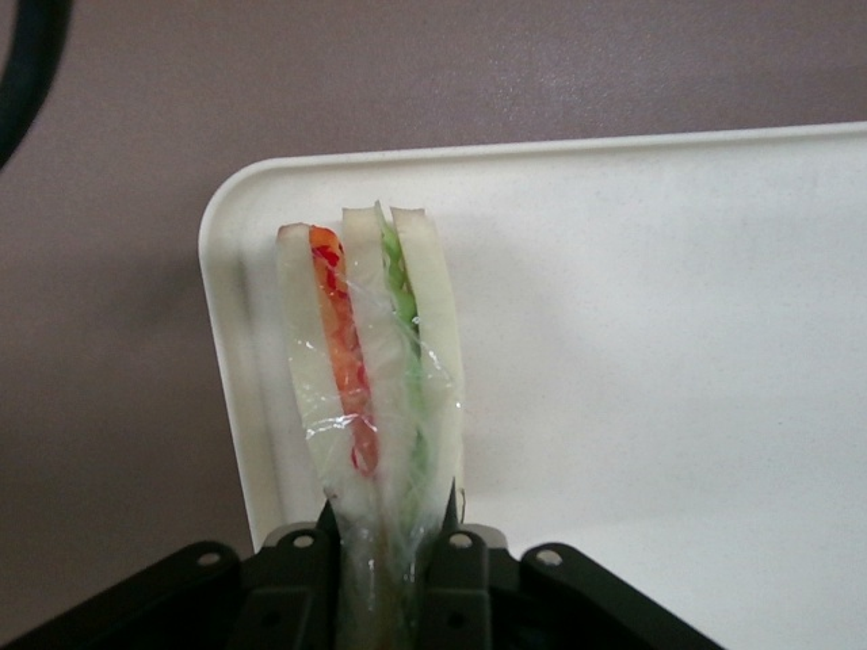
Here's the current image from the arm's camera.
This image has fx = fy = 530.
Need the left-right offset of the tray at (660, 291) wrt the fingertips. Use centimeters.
10.1 to the right
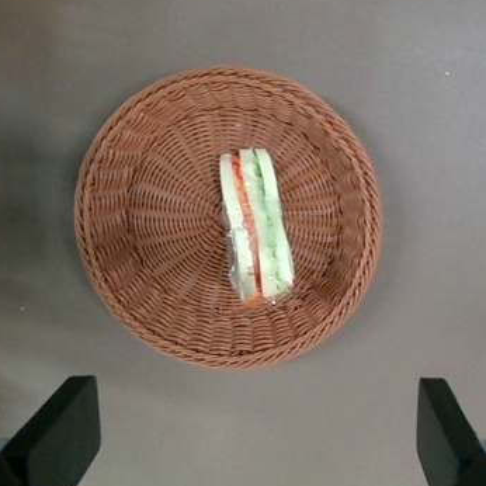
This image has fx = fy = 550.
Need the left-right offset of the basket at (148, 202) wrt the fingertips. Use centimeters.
14.5 to the left
